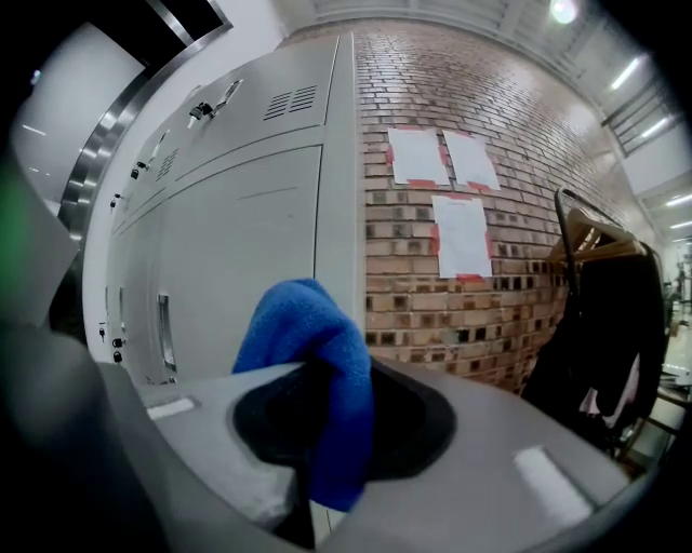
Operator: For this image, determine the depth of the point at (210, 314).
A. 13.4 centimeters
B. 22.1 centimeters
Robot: A
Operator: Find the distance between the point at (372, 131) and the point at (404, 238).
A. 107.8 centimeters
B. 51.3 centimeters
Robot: B
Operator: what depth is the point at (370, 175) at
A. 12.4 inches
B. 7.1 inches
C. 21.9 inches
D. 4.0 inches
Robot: C
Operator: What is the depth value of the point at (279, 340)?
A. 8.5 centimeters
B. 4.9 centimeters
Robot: A
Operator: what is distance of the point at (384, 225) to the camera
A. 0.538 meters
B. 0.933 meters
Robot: A
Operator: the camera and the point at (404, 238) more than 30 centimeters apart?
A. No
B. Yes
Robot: B
